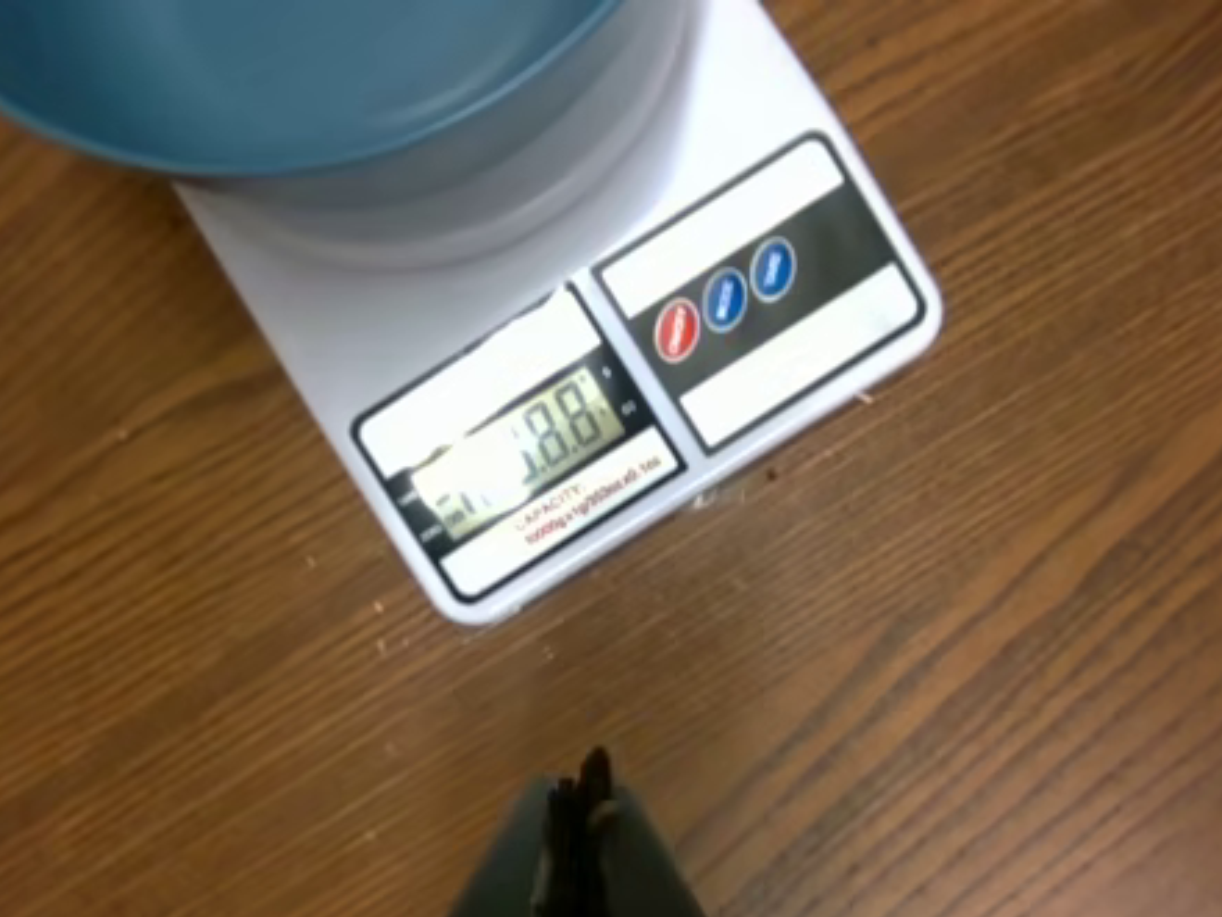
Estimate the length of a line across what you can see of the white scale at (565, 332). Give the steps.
True size ≈ 14.9 cm
Opposite edges: (319, 418), (825, 106)
Size in the image = √((825 - 319)² + (418 - 106)²) = 594 px
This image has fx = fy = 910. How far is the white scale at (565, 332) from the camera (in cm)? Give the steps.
Distance = focal length × true size / size in the image = 910 × 14.9 / 594 = 22.8 cm
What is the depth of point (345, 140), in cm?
21.5
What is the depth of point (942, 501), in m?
0.241
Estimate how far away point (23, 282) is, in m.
0.255
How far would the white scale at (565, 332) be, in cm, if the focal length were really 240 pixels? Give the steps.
Distance = focal length × true size / size in the image = 240 × 14.9 / 594 = 6.0 cm
